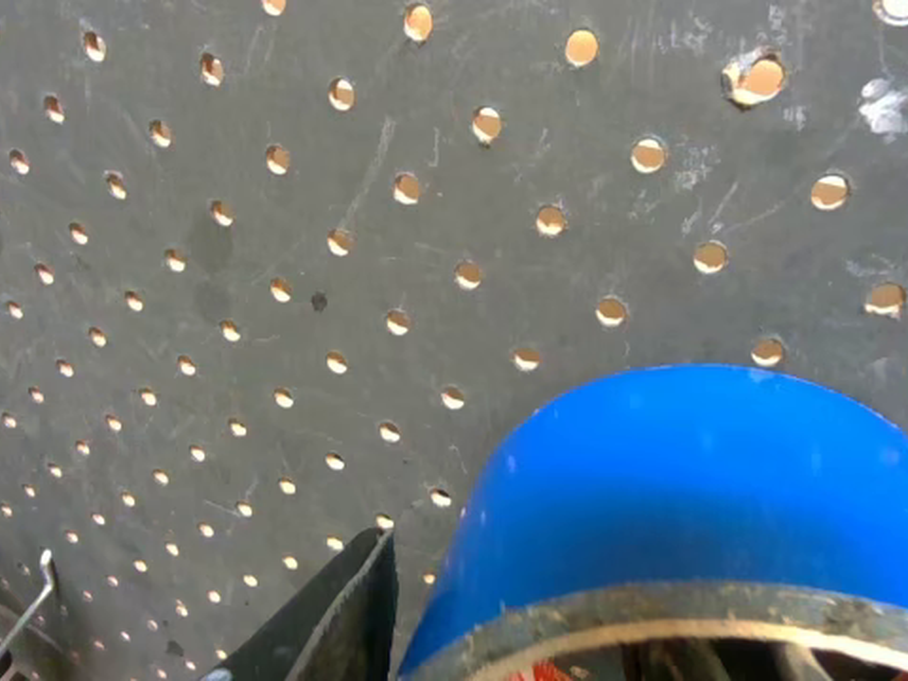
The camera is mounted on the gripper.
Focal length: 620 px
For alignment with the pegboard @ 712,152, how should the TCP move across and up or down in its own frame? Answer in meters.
right: 0.033 meters, up: 0.054 meters

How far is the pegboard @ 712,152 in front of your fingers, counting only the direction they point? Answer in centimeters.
3.3 centimeters

